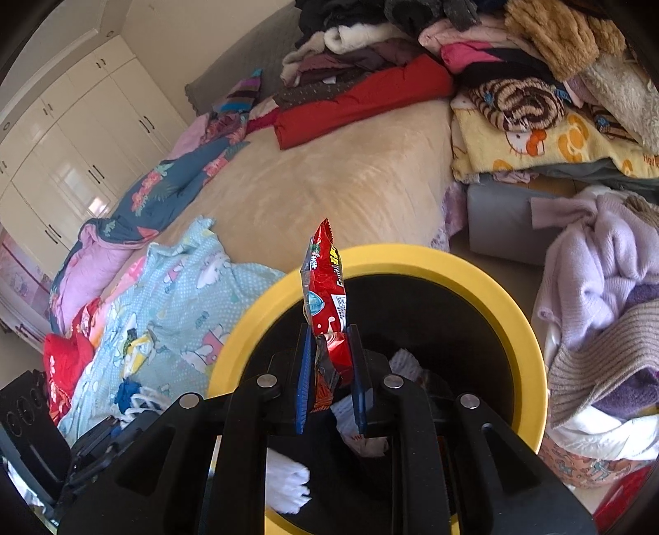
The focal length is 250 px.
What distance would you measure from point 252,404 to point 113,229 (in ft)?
4.42

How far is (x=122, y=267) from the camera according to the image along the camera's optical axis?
37.32 inches

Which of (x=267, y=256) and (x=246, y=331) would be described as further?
(x=267, y=256)

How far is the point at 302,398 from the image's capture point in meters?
0.08

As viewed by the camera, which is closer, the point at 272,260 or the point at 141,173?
the point at 272,260

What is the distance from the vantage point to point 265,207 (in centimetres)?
47.3

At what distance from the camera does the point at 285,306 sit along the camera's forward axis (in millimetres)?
246

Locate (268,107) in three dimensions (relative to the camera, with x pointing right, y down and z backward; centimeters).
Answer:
(-31.7, -86.8, -111.5)

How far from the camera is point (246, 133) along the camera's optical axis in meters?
1.17

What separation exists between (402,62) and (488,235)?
0.51m

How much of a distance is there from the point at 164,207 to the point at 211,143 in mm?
389

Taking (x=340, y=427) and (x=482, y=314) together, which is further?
(x=340, y=427)

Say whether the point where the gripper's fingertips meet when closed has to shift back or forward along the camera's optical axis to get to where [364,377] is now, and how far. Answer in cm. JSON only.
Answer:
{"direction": "back", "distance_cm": 4.7}

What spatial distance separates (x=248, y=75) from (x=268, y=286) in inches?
64.29

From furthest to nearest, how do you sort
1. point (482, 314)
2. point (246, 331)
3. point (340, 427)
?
point (340, 427), point (246, 331), point (482, 314)

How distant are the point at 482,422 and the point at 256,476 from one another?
64 mm

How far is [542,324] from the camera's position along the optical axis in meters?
0.24

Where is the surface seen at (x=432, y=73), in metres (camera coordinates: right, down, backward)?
(0.249, -0.469, -0.425)

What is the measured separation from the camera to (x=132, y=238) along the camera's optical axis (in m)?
0.85

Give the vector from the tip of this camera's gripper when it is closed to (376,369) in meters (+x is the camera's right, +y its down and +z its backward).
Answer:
(0.017, 0.000, 0.042)

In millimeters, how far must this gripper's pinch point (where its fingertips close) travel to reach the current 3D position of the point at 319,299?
22

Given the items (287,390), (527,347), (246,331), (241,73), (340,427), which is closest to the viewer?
(287,390)

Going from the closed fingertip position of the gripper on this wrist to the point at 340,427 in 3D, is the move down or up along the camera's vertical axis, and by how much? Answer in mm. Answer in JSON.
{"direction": "down", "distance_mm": 196}

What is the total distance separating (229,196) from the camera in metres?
0.64

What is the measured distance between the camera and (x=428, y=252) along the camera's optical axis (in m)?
0.20

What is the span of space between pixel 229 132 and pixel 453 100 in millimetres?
1022

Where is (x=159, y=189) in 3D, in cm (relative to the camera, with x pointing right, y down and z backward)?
(-67.6, -32.5, -81.4)
